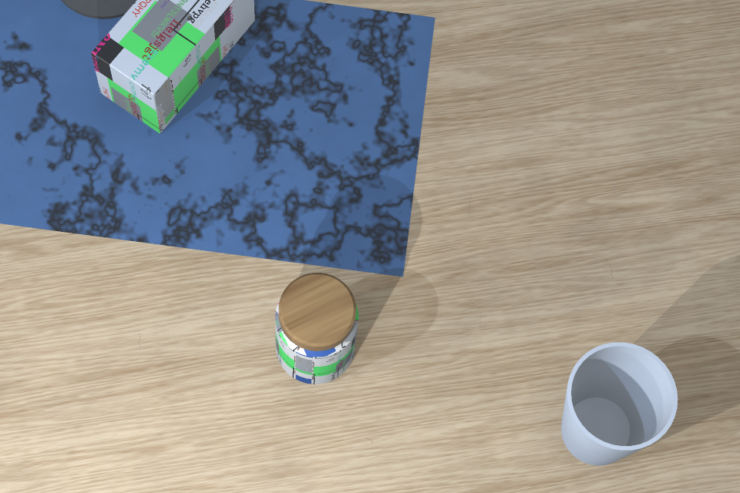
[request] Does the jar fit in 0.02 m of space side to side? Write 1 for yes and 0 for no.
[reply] 0
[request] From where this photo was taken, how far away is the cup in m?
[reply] In this image, the depth of the cup is roughly 1.27 m.
